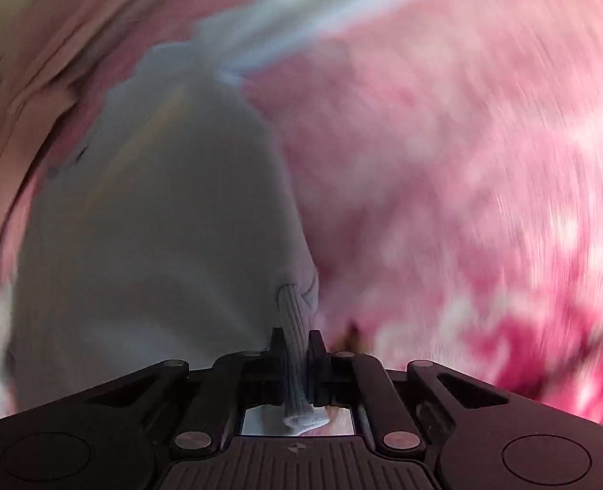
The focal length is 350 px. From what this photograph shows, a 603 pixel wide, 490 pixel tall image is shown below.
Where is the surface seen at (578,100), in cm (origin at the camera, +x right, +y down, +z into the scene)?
(16.6, -8.8, 15.0)

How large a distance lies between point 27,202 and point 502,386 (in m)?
0.849

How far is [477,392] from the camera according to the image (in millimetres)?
73

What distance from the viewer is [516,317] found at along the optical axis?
5.65 inches

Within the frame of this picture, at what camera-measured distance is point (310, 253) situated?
207mm

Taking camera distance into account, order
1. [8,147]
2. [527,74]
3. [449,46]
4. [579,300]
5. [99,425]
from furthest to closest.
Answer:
[8,147] → [449,46] → [527,74] → [579,300] → [99,425]

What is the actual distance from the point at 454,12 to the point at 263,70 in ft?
0.586

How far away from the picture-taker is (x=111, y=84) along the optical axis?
21.00 inches

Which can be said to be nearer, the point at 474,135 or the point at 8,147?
the point at 474,135

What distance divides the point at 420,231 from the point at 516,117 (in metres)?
0.093

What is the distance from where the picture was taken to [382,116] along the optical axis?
0.724ft

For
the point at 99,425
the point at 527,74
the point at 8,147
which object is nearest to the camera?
the point at 99,425

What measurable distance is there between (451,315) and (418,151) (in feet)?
0.322

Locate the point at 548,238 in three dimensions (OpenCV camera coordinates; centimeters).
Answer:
(12.2, -0.4, 14.5)

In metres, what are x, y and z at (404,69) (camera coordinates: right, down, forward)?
(0.074, -0.126, 0.224)

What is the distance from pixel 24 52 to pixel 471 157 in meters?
0.807

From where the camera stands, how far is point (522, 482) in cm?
4.0

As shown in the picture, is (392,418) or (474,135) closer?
(392,418)

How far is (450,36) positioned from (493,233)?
15.7cm

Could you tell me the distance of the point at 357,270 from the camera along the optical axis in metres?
0.194

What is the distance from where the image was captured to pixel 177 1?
0.521 m

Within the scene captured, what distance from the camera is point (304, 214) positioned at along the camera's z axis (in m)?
0.223

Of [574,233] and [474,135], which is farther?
[474,135]
